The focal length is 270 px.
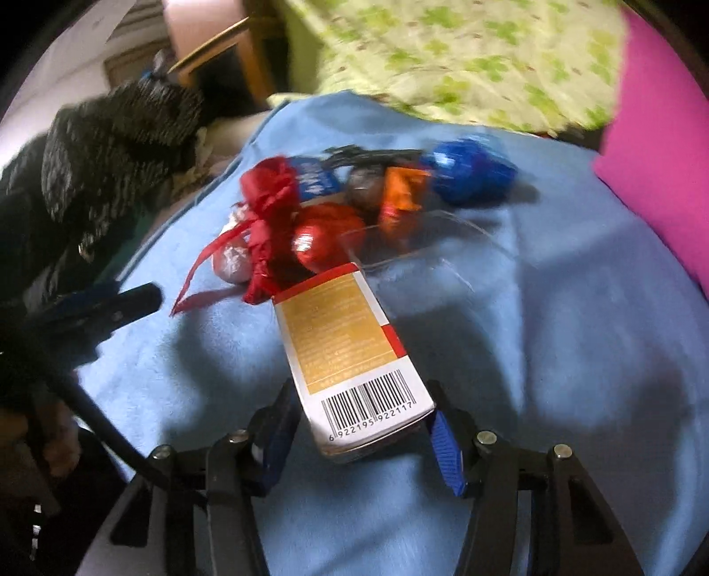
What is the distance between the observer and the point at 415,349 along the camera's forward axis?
162 millimetres

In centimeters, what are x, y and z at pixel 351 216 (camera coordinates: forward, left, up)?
(20.5, 0.6, 7.6)

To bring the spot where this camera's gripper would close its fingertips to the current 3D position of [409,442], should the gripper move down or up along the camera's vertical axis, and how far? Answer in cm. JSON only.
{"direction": "down", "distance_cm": 3.1}

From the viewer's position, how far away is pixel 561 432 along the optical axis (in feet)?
0.361

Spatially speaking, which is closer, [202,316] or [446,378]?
[446,378]

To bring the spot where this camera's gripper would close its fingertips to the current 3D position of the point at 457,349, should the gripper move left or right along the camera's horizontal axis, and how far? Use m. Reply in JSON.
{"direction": "right", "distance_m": 0.058}

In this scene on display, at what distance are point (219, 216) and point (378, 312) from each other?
0.333 meters

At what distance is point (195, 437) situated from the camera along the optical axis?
154 mm

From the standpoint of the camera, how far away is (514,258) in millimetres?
183

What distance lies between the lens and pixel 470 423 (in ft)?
0.270

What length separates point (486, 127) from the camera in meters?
0.435

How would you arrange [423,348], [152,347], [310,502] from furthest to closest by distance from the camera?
[152,347]
[423,348]
[310,502]

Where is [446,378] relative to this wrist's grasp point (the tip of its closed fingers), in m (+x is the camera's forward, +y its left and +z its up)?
(0.016, -0.048, -0.001)

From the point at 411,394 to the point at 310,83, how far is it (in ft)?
3.457

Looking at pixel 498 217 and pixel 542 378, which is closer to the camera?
pixel 542 378

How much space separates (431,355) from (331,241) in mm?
103

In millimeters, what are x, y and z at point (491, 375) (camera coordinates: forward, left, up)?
(138, -75, -36)

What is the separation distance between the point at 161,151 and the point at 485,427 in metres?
0.785

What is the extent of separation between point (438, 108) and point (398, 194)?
60.1 centimetres

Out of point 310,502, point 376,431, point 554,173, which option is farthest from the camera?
point 554,173

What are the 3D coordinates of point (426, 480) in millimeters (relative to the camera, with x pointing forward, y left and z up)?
(116, -34, -84)

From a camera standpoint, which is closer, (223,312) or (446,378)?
(446,378)

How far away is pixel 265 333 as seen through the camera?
0.196m

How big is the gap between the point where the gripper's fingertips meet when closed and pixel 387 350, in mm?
33

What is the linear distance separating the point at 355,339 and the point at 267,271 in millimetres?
121

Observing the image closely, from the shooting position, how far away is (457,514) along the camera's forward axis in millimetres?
100

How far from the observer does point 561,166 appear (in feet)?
0.976
